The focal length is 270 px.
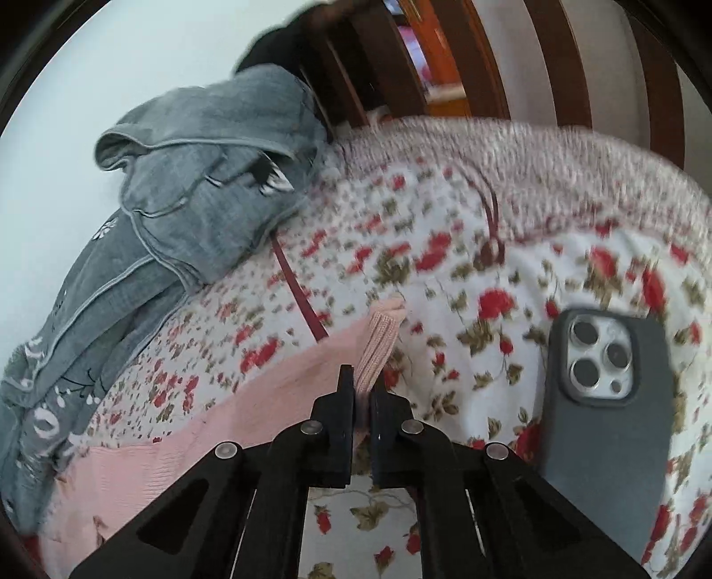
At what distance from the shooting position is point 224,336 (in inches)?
9.46

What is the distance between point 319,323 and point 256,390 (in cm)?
6.4

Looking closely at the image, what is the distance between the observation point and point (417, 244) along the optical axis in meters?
0.197

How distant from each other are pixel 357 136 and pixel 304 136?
0.110 metres

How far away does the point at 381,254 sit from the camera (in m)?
0.214

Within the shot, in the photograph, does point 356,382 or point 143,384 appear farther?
point 143,384

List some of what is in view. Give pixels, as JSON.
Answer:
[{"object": "dark phone", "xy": [610, 414]}, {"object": "thin dark red cord", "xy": [303, 299]}]

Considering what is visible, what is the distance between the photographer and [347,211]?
1.009 feet

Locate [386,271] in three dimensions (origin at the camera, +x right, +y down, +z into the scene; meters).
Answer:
(0.018, -0.023, 0.197)

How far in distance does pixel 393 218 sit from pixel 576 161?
0.585 feet

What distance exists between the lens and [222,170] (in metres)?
0.290

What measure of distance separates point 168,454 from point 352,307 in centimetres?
16.8

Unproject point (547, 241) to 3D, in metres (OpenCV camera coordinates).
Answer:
(0.109, -0.036, 0.131)

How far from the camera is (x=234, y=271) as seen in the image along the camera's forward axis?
13.65 inches

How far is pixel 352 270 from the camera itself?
8.76 inches

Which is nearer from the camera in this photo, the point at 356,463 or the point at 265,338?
the point at 356,463

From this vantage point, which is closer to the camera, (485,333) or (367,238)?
(485,333)

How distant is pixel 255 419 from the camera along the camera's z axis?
144mm
